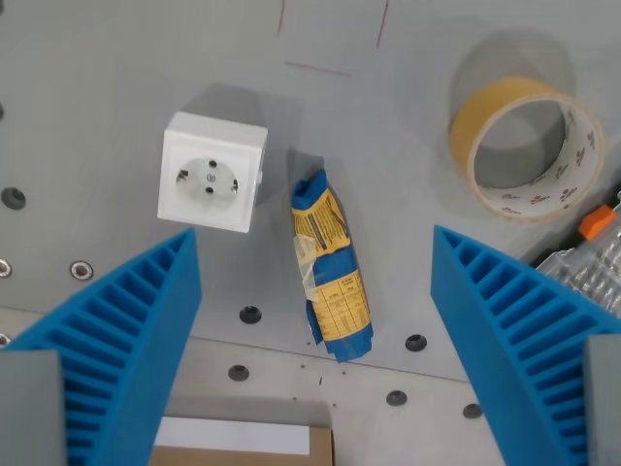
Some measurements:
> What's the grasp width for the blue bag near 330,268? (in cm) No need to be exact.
around 4 centimeters
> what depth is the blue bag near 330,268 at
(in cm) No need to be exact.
around 43 centimeters
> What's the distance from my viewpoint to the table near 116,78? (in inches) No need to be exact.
around 15 inches
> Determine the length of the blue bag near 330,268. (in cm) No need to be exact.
around 15 centimeters
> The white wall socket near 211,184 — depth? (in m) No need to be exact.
around 0.39 meters
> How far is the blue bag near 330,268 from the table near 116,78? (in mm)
around 195 millimeters
